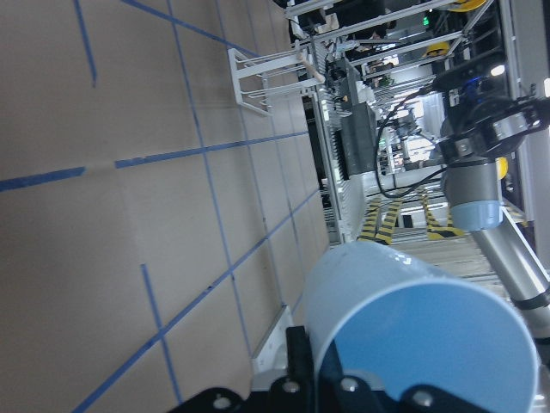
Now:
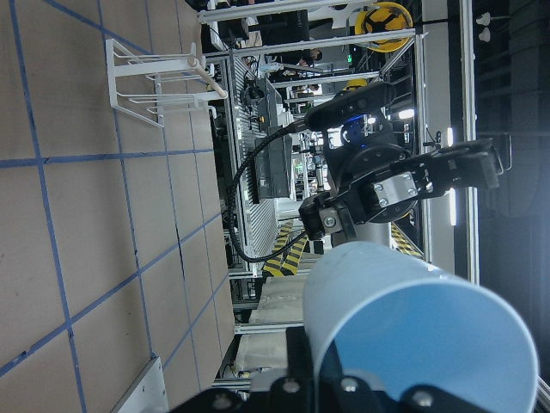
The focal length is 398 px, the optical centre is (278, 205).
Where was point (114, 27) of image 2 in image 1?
[232, 38]
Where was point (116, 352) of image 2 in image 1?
[260, 296]
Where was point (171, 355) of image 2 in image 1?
[295, 305]
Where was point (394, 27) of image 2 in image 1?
out of view
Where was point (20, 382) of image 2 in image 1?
[210, 307]
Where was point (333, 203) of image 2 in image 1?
moved
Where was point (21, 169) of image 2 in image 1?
[195, 156]
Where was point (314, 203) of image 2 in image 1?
moved
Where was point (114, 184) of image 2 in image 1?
[245, 165]
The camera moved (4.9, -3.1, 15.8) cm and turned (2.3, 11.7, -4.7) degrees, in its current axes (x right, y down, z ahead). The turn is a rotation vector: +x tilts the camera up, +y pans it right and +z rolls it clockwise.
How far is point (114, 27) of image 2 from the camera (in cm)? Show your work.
Same point in image 1: (232, 38)
Lens distortion: small
With the camera's turn undone = (232, 38) rotated by (-2.3, -11.7, 4.7) degrees = (162, 43)
Disparity in x = 162 - 114 = 48 px
Pixels from centre = 162 - 278 = -116 px
Depth = (focal length * move right - pixels from centre * move ahead) / disparity = (398 * 4.9 - (-116) * 15.8) / 48 = (1950.2 - (-1832.8)) / 48 = 3783 / 48 = 78.8 cm
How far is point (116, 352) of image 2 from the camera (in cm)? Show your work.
Same point in image 1: (260, 296)
Lens distortion: small
With the camera's turn undone = (260, 296) rotated by (-2.3, -11.7, 4.7) degrees = (168, 311)
Disparity in x = 168 - 116 = 52 px
Pixels from centre = 168 - 278 = -110 px
Depth = (focal length * move right - pixels from centre * move ahead) / disparity = (398 * 4.9 - (-110) * 15.8) / 52 = (1950.2 - (-1738)) / 52 = 3688.2 / 52 = 70.9 cm
